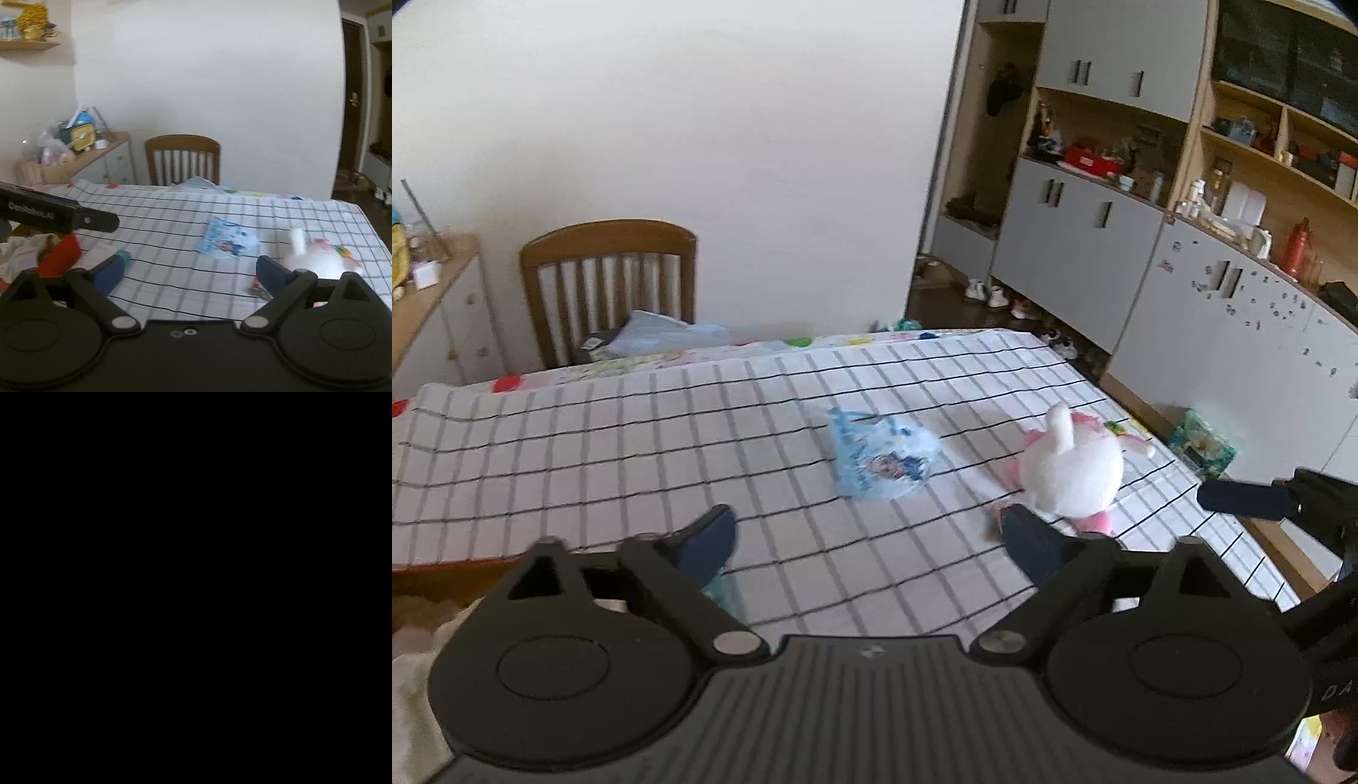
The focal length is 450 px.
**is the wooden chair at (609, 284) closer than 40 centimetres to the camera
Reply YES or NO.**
NO

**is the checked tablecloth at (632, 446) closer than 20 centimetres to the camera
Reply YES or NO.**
NO

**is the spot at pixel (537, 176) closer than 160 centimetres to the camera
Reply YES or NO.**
YES

